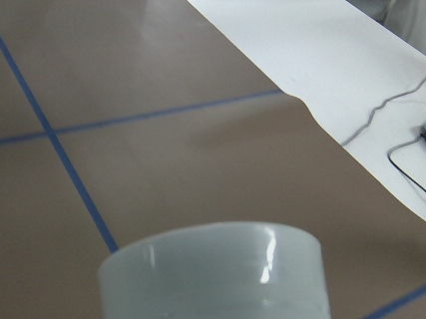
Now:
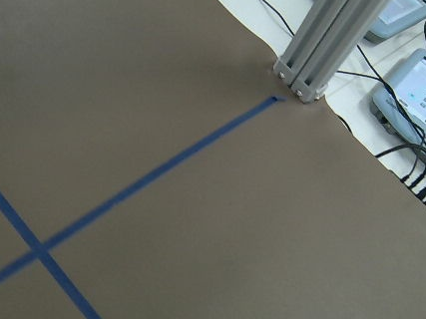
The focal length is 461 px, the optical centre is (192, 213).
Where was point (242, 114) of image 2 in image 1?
[408, 293]
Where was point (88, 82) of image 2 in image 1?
hidden
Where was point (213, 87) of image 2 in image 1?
[376, 262]
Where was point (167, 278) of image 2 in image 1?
out of view
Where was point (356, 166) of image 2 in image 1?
out of view
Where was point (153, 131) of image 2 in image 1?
hidden
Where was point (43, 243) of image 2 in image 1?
out of view
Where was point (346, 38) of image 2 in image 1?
out of view
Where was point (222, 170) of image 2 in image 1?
out of view
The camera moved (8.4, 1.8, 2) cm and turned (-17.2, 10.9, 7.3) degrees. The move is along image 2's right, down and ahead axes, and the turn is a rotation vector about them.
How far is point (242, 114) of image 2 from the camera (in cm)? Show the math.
Match in image 1: (408, 293)
Lens distortion: small
Corrected for the turn = (408, 293) rotated by (17.2, -10.9, -7.3) degrees = (308, 132)
Parallax in x = 308 - 242 = 66 px
Pixels from centre = 308 - 192 = 116 px
Depth = (focal length × move right - pixels from centre × move ahead) / parallax = (461 × 8.4 - 116 × 2) / 66 = (3872.4 - 232) / 66 = 3640.4 / 66 = 55.2 cm
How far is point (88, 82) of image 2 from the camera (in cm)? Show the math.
Match in image 1: hidden, so can't triangulate
Estimated depth ≈ 51.1 cm
